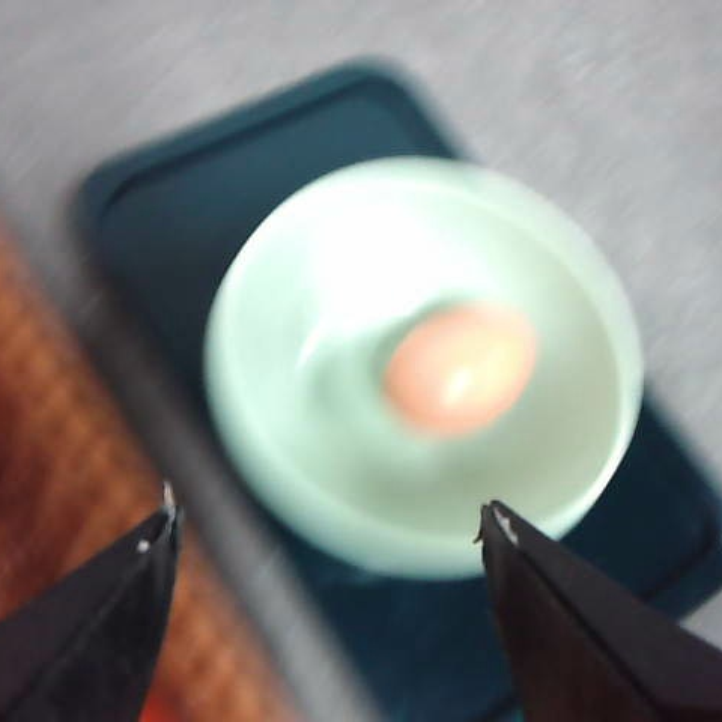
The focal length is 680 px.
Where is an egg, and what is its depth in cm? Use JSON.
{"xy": [461, 370], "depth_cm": 26.3}
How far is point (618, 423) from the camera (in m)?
0.219
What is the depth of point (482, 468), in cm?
25.3
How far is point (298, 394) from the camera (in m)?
0.261
